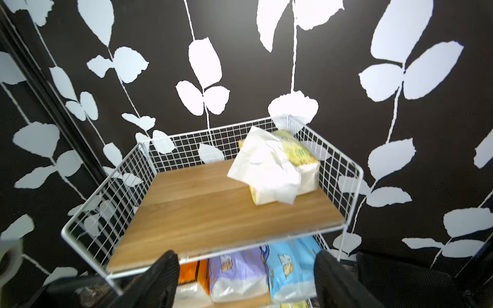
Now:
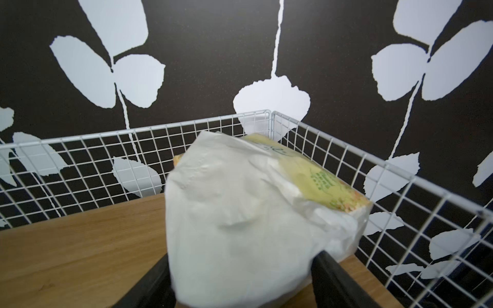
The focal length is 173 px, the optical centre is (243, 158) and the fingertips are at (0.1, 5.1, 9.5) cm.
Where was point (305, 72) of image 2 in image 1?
[313, 87]
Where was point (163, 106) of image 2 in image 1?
[228, 113]
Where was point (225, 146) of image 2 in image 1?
[258, 136]
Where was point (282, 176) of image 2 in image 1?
[281, 149]
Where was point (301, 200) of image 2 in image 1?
[285, 159]
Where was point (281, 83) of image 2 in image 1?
[298, 95]
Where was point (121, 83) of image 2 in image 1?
[206, 102]
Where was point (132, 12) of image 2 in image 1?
[215, 64]
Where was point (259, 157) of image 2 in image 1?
[271, 141]
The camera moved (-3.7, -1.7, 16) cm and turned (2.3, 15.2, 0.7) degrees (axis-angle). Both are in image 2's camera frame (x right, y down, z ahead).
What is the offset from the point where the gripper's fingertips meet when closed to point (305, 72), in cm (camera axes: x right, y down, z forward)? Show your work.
Same point in image 1: (313, 87)
Lens distortion: small
Corrected for the turn = (313, 87) rotated by (-2.3, -15.2, -0.7) degrees = (262, 99)
Shift in x = 262 - 305 = -43 px
Pixels from centre = 262 - 243 = 19 px
Depth = (focal length * move right - pixels from centre * move ahead) / shift = (173 * (-3.7) - 19 * 16) / (-43) = (-640.1 - 304) / (-43) = -944.1 / (-43) = 22.0 cm
Right of the camera ≈ 7.8 cm
Down from the camera ≈ -10.2 cm
From the fingertips = (right, down, depth) - fingertips = (7.8, -10.2, 22.0) - (0.1, 5.1, 9.5) = (7.7, -15.3, 12.5) cm
Would closing now pinch that exact spot? no
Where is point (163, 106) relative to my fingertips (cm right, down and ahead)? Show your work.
Same point in image 1: (228, 113)
Lens distortion: small
Corrected for the turn = (228, 113) rotated by (-2.3, -15.2, -0.7) degrees = (179, 118)
Shift in x = 179 - 163 = 16 px
Pixels from centre = 179 - 243 = -64 px
Depth = (focal length * move right - pixels from centre * move ahead) / shift = (173 * (-3.7) - (-64) * 16) / 16 = (-640.1 - (-1024)) / 16 = 383.9 / 16 = 24.0 cm
Right of the camera ≈ -11.2 cm
Down from the camera ≈ -6.8 cm
From the fingertips = (right, down, depth) - fingertips = (-11.2, -6.8, 24.0) - (0.1, 5.1, 9.5) = (-11.3, -11.9, 14.5) cm
Would closing now pinch that exact spot? no
